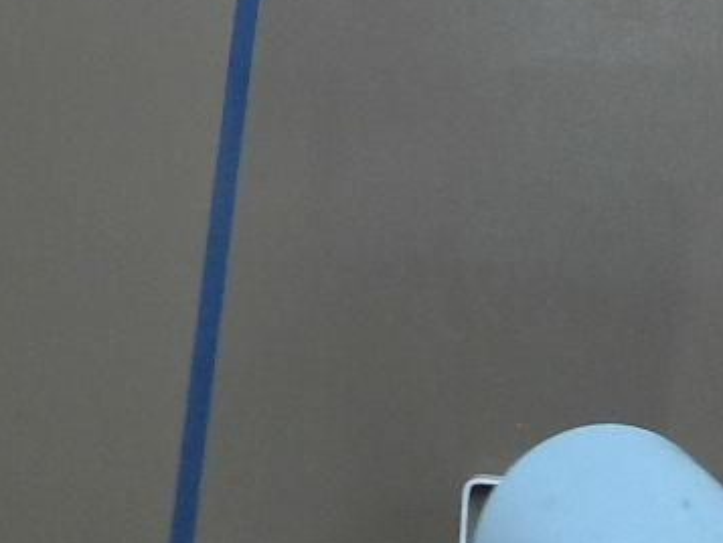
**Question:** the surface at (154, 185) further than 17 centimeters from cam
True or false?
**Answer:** true

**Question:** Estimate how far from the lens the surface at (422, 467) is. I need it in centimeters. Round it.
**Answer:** approx. 36 centimeters

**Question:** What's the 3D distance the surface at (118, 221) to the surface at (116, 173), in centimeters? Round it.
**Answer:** approx. 2 centimeters

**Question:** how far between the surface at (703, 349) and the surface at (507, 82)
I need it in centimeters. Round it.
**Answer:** approx. 13 centimeters

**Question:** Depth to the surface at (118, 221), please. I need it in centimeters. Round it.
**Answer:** approx. 39 centimeters

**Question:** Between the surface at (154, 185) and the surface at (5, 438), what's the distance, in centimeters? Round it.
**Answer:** approx. 12 centimeters

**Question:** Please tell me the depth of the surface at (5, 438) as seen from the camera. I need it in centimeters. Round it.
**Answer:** approx. 39 centimeters

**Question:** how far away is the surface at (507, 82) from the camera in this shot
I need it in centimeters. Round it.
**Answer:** approx. 37 centimeters

